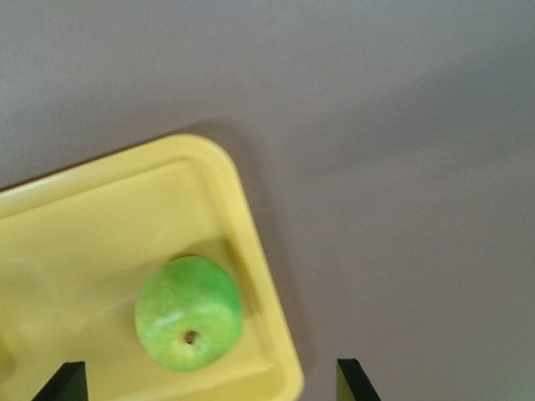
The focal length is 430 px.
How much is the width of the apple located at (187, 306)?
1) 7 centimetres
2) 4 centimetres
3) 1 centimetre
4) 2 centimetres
1) 7 centimetres
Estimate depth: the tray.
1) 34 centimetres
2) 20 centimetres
1) 34 centimetres
